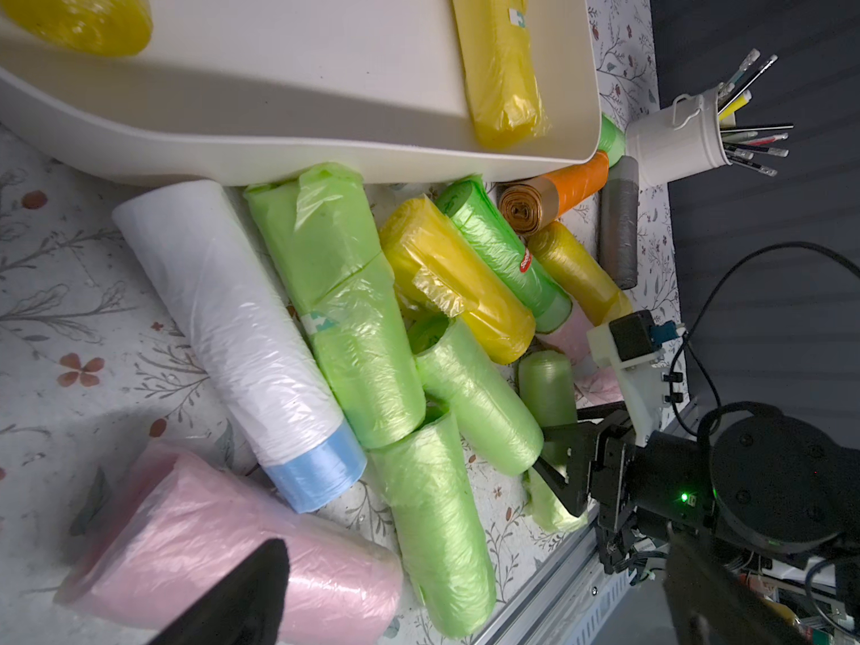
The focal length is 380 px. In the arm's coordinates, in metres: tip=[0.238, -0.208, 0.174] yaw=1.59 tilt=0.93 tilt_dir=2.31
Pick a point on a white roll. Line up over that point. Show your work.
White roll: pixel (235, 331)
Going straight down, the gripper lands at: (295, 473)
Offset right in the image ≈ -0.028 m
Offset up in the image ≈ 0.061 m
Image right, in the arm's axes = (cos(yaw), sin(yaw)) = (cos(1.59), sin(1.59)) = (-0.019, 1.000)
Image up, in the arm's axes = (-sin(yaw), cos(yaw)) = (-1.000, -0.019)
Move = offset right · image right + offset up · image up = -0.028 · (-0.019, 1.000) + 0.061 · (-1.000, -0.019) = (-0.060, -0.029) m
New position = tip + move = (0.238, -0.208) + (-0.060, -0.029) = (0.178, -0.237) m
Distance to move = √((-0.060)² + (-0.029)²) = 0.067 m
Lined up before the move (within 0.02 m)? 0.067 ≥ 0.02, so no
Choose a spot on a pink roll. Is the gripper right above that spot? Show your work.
Pink roll: pixel (213, 542)
Going straight down, the gripper lands at: (295, 473)
Offset right in the image ≈ -0.032 m
Offset up in the image ≈ -0.020 m
Image right, in the arm's axes = (cos(yaw), sin(yaw)) = (cos(1.59), sin(1.59)) = (-0.019, 1.000)
Image up, in the arm's axes = (-sin(yaw), cos(yaw)) = (-1.000, -0.019)
Move = offset right · image right + offset up · image up = -0.032 · (-0.019, 1.000) + (-0.020) · (-1.000, -0.019) = (0.021, -0.032) m
New position = tip + move = (0.238, -0.208) + (0.021, -0.032) = (0.259, -0.240) m
Distance to move = √(0.021² + (-0.032)²) = 0.038 m
Lined up (within 0.02 m)? 0.038 ≥ 0.02, so no
